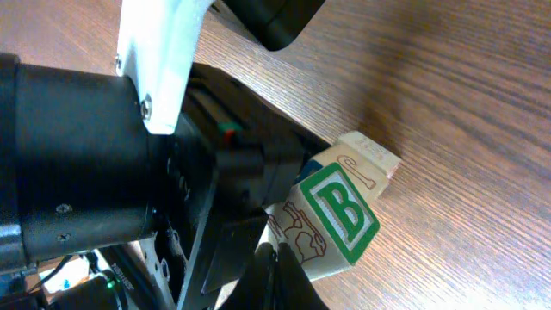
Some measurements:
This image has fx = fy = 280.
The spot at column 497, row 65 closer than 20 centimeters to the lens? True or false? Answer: True.
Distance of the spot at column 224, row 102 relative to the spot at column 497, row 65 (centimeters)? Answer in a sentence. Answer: A string stretched from the spot at column 497, row 65 to the spot at column 224, row 102 would measure 12.6 centimeters.
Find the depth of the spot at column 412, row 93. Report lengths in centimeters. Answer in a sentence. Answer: The distance from the camera to the spot at column 412, row 93 is 14.7 centimeters.
